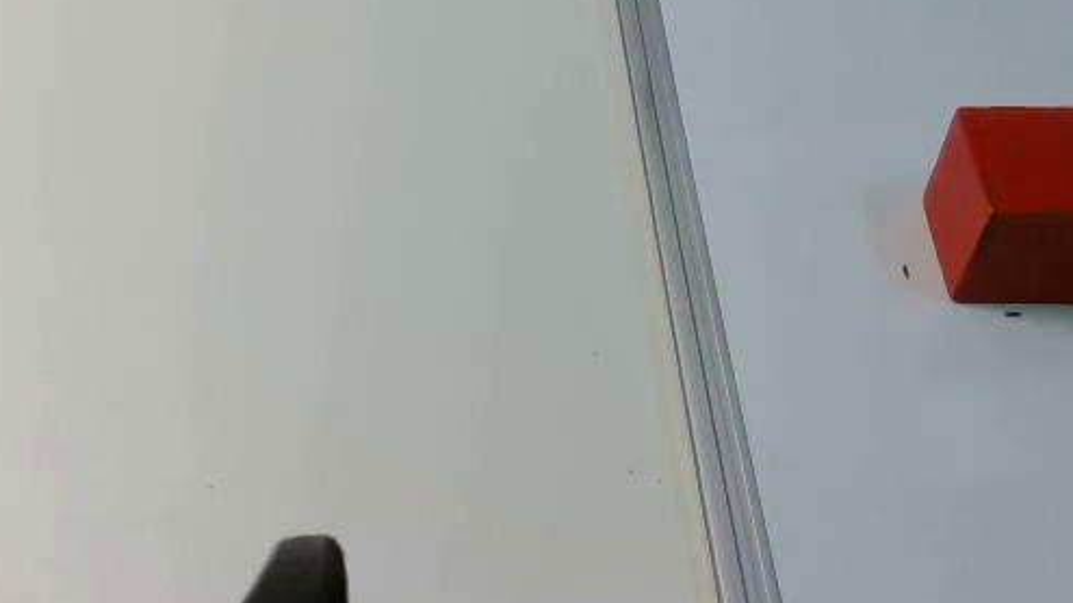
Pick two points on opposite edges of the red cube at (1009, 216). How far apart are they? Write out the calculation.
Physical size: about 6.8 cm
Endpoints: (1009, 109), (1009, 302)
Apparent size = 302 - 109 = 193 px
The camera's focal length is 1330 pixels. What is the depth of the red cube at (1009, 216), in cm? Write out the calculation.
Distance from the camera = focal length * physical size / apparent size = 1330 * 6.8 / 193 = 46.9 cm
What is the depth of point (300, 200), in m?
0.53
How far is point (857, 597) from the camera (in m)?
0.41
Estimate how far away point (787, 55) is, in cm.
57.3
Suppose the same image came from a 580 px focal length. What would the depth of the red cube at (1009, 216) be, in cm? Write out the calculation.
Distance from the camera = focal length * physical size / apparent size = 580 * 6.8 / 193 = 20.4 cm
